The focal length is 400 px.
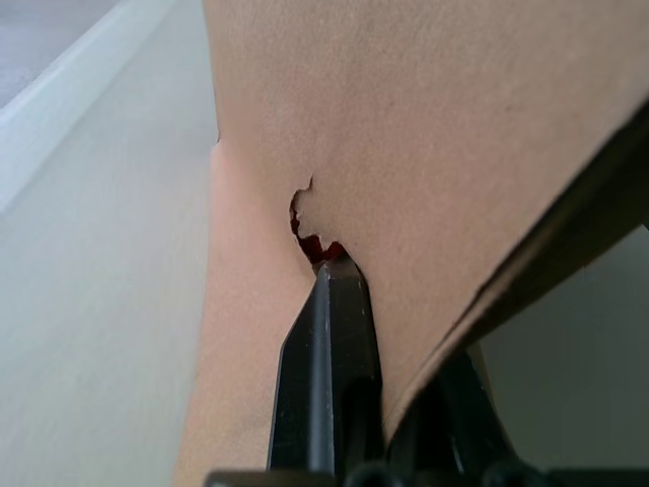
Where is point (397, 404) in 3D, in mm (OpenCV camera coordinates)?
(11, 24, 61)

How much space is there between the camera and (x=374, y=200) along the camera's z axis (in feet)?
0.234

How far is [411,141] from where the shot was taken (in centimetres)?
6.1

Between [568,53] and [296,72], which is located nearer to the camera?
[568,53]

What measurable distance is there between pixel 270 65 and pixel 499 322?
0.079 metres

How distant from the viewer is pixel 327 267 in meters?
0.080

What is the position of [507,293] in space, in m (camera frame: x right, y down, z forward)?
(0.030, 0.008, 0.065)

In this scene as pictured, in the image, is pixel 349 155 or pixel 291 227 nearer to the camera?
pixel 349 155

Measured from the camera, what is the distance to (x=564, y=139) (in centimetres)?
5.0

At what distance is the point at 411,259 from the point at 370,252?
1.3 centimetres

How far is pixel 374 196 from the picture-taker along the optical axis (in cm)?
7.1

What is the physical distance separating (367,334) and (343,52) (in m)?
0.049

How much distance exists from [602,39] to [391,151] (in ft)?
0.098

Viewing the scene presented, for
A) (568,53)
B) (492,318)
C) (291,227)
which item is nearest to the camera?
(568,53)

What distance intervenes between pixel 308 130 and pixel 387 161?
30 millimetres

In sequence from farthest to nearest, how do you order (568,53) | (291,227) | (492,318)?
1. (291,227)
2. (492,318)
3. (568,53)

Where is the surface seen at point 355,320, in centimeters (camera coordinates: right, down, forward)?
(0.5, 1.2, 6.6)

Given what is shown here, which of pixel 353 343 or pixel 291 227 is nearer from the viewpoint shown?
pixel 353 343

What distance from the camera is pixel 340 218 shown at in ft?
0.285

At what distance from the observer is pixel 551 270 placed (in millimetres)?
64

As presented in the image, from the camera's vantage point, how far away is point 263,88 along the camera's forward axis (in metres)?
0.106

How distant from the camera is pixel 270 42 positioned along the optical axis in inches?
3.79

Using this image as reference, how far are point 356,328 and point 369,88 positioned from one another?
40 mm
